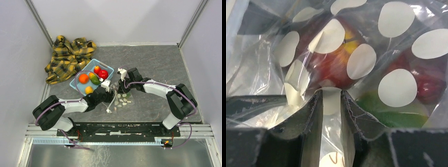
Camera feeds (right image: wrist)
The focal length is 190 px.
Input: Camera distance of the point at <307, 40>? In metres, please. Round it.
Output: 0.14 metres
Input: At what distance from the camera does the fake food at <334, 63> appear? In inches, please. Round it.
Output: 6 inches
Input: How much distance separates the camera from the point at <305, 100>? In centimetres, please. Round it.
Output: 15 centimetres
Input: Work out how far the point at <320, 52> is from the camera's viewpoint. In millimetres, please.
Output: 141 millimetres
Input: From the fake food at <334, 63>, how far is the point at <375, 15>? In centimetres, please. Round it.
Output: 5 centimetres
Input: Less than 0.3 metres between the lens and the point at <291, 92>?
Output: yes
